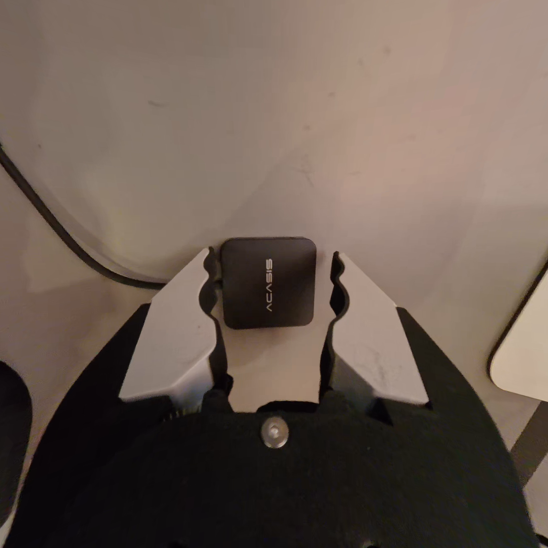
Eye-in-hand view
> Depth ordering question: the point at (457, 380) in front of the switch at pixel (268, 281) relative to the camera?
yes
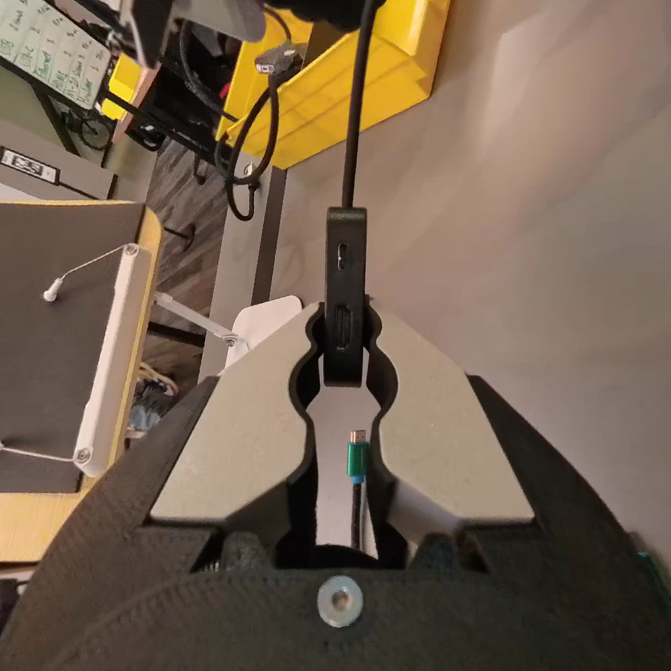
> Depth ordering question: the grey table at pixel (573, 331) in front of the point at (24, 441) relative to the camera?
yes
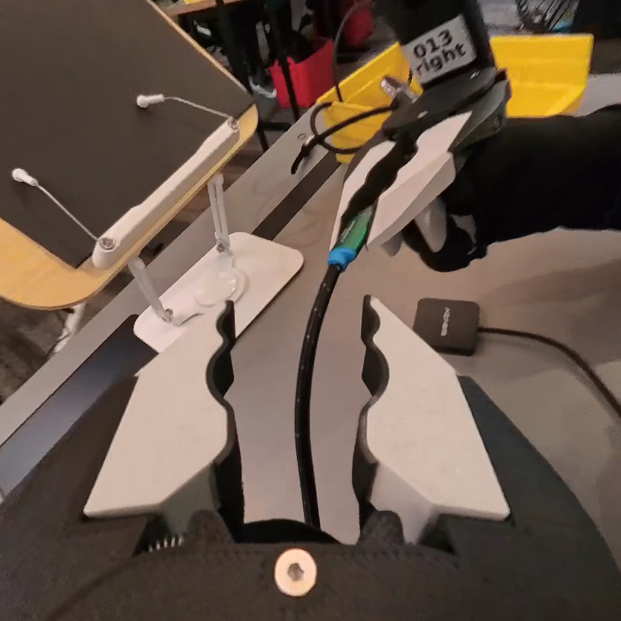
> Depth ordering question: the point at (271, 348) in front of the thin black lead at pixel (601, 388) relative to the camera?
no
